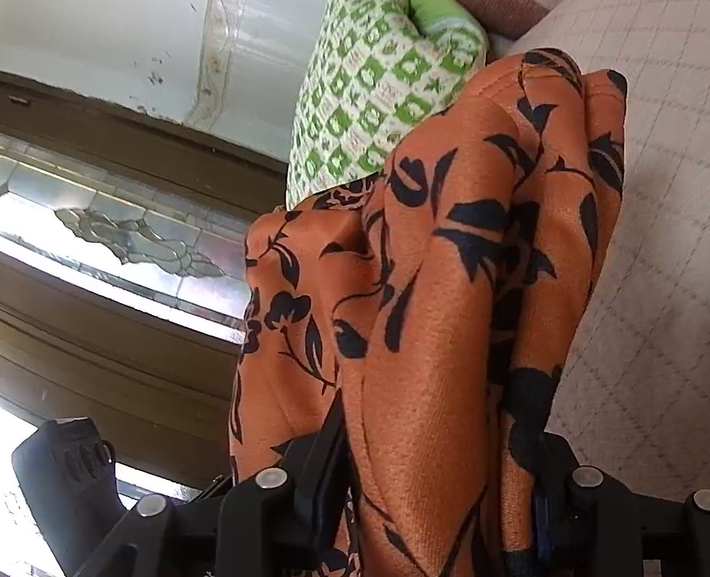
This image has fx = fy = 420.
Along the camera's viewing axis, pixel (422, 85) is 0.448 m out.
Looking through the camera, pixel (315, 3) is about 0.762 m away.
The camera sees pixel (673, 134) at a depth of 0.166 m.
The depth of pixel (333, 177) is 0.594 m.
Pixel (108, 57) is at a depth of 0.961 m.
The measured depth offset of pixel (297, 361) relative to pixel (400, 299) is 0.068 m.
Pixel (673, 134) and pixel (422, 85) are 0.337 m apart.
